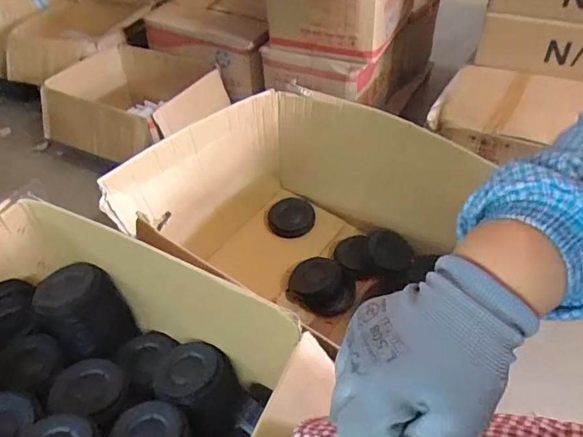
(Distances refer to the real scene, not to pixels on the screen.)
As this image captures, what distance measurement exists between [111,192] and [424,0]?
87.46 inches

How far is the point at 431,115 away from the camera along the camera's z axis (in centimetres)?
155.0

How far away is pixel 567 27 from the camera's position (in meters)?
1.700

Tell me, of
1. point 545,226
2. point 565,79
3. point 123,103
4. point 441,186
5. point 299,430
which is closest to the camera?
point 545,226

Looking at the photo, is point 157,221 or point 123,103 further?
point 123,103

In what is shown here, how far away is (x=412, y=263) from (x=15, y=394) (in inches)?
34.33

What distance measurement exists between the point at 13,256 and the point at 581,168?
0.907 m

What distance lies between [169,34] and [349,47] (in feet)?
2.785

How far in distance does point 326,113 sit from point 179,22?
4.244ft

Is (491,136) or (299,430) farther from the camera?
(491,136)

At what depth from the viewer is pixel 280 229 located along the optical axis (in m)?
1.175

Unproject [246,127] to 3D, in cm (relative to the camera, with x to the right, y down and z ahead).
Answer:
(-10.4, -21.1, 105.5)

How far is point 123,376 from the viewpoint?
0.805 m

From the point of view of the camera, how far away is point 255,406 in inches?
29.86

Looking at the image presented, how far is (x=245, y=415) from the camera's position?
747mm

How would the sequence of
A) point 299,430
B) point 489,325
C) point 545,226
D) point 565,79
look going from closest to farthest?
point 489,325, point 545,226, point 299,430, point 565,79

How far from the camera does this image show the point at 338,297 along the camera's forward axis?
1.053 metres

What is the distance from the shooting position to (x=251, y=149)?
3.674ft

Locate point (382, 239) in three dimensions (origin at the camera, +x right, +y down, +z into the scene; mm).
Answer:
(228, 53, 1142)

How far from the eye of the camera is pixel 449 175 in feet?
4.204

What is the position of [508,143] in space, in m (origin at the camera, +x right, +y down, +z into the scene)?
(0.694, -0.241, 1.451)

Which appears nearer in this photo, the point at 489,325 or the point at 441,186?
the point at 489,325

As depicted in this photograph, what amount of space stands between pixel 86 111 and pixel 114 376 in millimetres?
1256
